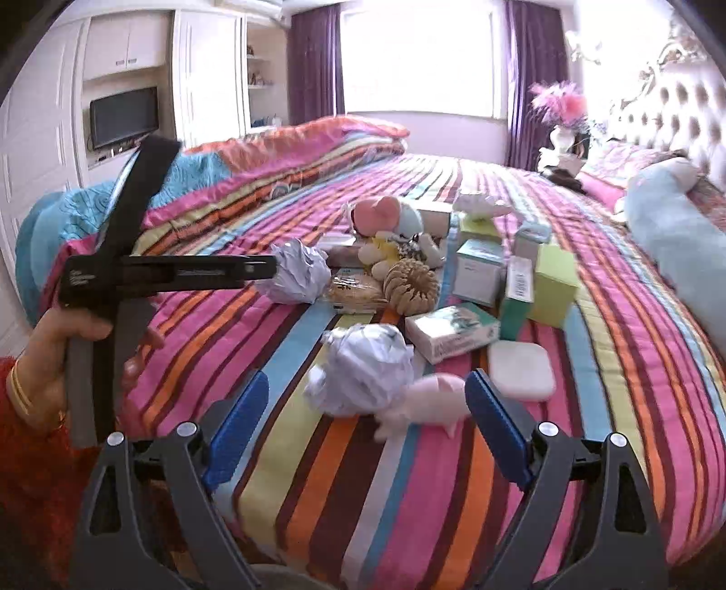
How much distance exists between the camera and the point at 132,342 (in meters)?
0.134

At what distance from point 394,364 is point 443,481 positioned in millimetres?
83

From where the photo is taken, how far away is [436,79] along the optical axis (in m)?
2.126

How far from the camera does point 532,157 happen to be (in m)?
2.035

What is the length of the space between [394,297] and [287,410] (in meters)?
0.139

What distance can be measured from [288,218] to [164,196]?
27.5 cm

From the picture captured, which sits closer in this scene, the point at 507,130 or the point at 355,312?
the point at 355,312

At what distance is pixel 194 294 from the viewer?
0.318 m

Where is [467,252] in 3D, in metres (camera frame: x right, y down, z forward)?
(0.094, -0.044, 0.254)

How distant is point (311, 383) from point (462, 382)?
9.7cm

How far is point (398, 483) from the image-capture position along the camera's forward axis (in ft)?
0.471

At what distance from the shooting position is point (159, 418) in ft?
0.589

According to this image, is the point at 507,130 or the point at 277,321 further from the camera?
the point at 507,130

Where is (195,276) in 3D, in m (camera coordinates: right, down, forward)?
(-0.096, -0.012, 0.134)

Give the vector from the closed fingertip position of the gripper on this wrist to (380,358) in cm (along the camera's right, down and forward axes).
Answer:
(0.6, -0.3, 2.4)

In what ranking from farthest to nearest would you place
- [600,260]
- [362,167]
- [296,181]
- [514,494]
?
1. [362,167]
2. [296,181]
3. [600,260]
4. [514,494]

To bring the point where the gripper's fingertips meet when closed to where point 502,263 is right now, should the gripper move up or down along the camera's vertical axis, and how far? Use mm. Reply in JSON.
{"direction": "up", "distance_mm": 69}

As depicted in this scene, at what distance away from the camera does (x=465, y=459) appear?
0.152 metres

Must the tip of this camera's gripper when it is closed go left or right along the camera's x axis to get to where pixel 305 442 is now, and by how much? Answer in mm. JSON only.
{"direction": "left", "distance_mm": 44}

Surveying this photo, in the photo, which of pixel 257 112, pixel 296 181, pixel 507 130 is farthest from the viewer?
pixel 257 112

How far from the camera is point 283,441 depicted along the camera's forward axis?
16.8cm

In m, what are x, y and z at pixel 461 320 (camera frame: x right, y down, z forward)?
(0.078, 0.019, 0.227)

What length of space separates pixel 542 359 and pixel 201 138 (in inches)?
100.53

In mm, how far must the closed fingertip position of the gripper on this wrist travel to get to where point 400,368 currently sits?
34

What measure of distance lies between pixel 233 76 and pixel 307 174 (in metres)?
2.185

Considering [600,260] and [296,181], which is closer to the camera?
[600,260]

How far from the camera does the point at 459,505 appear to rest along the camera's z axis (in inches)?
5.02
